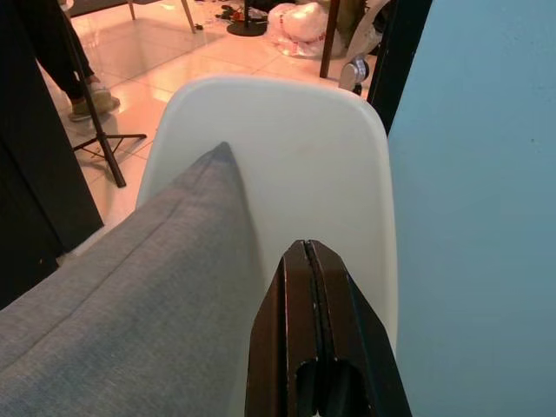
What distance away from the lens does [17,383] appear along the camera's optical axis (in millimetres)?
168

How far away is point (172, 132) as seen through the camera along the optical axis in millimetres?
334

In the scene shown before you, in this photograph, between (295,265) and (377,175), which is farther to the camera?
(377,175)

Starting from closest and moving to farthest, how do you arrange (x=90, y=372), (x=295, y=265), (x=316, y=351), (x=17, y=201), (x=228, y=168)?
1. (x=316, y=351)
2. (x=295, y=265)
3. (x=90, y=372)
4. (x=228, y=168)
5. (x=17, y=201)

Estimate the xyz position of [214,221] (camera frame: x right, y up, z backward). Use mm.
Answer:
(-54, -14, -298)

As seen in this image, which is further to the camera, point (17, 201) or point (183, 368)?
point (17, 201)

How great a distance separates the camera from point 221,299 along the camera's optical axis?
0.931ft

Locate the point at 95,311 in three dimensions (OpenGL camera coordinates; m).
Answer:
(-0.104, -0.061, -0.202)

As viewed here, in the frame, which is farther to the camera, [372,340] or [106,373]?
[106,373]

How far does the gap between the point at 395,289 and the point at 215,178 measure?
0.19 m

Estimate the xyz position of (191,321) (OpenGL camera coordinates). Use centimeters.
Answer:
(-5.9, -8.0, -24.2)

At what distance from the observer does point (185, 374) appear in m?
0.23

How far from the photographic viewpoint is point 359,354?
67 millimetres

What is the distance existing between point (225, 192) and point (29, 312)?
0.17 meters

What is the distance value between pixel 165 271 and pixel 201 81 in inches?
6.73

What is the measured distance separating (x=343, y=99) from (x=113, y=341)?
22.5cm

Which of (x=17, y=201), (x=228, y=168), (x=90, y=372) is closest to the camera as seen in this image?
(x=90, y=372)

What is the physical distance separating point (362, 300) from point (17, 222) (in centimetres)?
103.3

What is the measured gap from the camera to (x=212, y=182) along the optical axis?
312mm

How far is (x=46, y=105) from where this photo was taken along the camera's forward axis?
84.8 centimetres

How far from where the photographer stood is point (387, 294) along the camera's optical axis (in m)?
0.33

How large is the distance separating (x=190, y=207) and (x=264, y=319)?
0.746 ft

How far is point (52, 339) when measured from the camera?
7.27 inches
